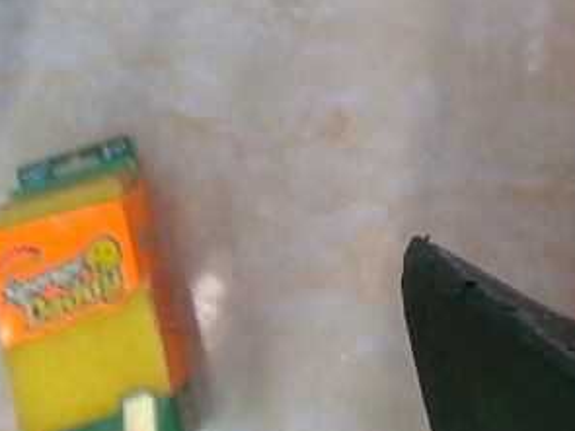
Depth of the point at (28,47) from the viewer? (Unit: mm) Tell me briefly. Roughly 428mm from the viewpoint.
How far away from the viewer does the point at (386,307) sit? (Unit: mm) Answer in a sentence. The camera is 405mm from the point at (386,307).
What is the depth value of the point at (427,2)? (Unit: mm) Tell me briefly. Maybe 425mm.
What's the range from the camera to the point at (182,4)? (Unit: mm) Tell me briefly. About 429mm from the camera.
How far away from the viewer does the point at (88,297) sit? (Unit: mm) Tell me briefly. Close to 341mm.
